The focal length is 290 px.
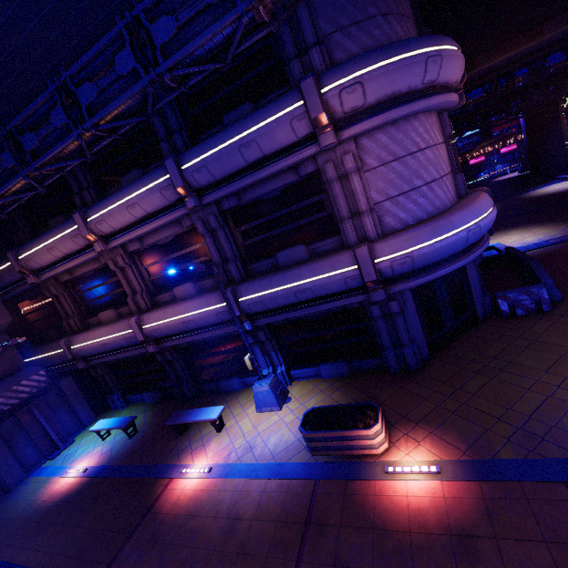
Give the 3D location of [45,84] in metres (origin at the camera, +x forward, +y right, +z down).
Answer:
(9.03, -7.36, -6.16)

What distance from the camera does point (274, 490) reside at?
7.55 m

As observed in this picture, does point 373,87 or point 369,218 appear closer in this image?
point 373,87

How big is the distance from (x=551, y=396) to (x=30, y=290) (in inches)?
865

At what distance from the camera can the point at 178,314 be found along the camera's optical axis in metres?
11.5

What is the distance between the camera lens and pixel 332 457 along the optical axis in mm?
7850

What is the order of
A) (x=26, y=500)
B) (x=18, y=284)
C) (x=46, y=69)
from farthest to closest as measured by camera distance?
(x=18, y=284), (x=26, y=500), (x=46, y=69)

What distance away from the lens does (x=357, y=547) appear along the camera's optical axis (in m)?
5.67

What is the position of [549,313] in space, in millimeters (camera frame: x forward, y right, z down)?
(10077, 9234, 1010)

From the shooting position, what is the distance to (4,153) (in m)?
8.26

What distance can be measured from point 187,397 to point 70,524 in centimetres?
568

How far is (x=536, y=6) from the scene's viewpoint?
1175cm

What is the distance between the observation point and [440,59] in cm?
756

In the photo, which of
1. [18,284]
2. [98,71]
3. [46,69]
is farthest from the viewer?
[18,284]

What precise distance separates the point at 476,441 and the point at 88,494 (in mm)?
12273

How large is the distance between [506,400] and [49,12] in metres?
14.6

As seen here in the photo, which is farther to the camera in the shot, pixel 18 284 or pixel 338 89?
pixel 18 284

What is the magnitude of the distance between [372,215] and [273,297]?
13.3ft

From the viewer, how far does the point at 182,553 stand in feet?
22.6

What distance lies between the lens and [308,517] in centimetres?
658

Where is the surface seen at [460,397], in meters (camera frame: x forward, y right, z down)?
(8.09, 4.92, 3.16)

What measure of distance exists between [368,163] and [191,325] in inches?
339

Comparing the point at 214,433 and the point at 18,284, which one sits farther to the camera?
the point at 18,284
